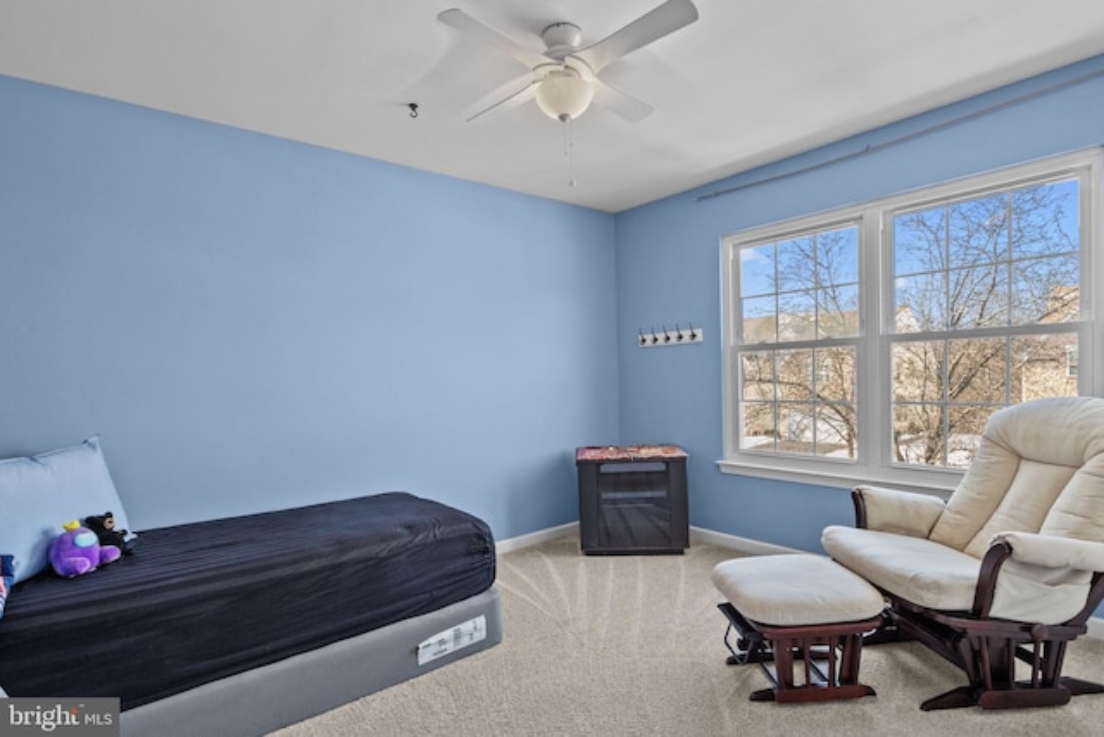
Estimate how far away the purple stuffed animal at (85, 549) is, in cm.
195.9
